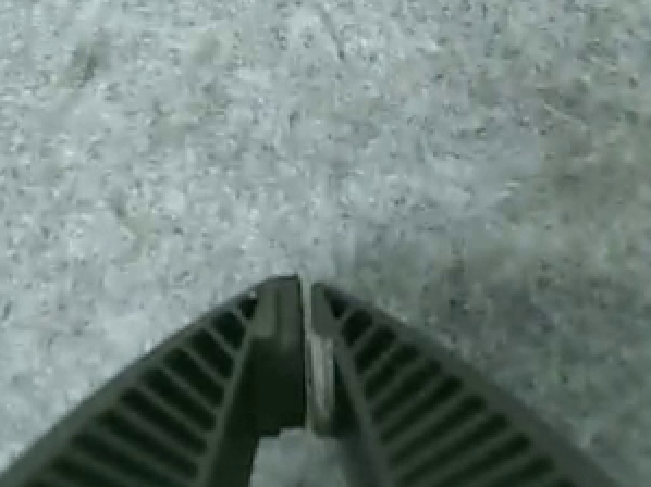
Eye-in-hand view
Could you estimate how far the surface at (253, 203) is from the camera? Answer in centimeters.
17 cm

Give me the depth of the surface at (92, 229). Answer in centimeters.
17 cm

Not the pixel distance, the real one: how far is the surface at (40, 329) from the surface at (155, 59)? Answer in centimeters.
5 cm

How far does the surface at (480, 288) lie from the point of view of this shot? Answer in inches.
7 in

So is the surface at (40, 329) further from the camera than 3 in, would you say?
yes

